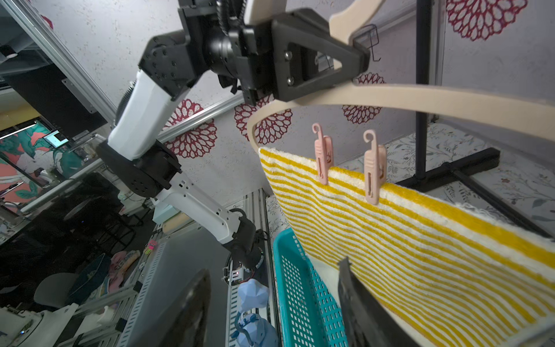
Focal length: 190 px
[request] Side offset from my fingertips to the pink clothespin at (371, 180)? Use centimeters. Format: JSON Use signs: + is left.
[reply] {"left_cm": -8.9}
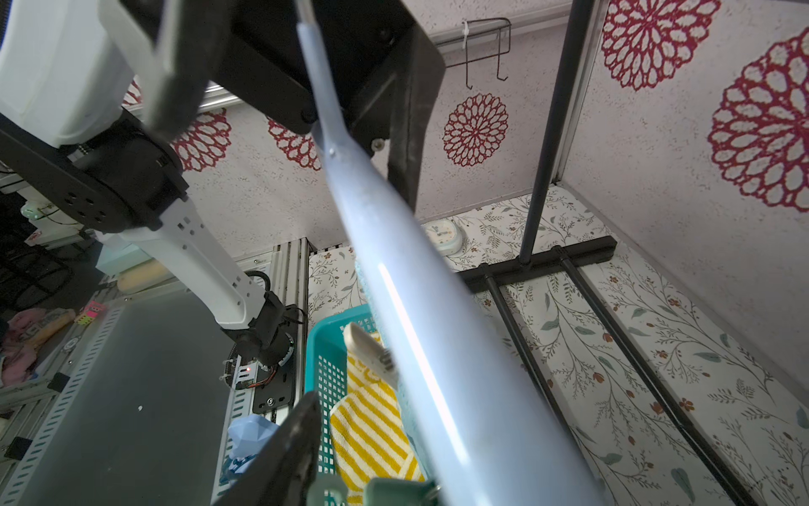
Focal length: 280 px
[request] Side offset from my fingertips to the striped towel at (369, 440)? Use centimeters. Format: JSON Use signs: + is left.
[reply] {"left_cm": 4.5}
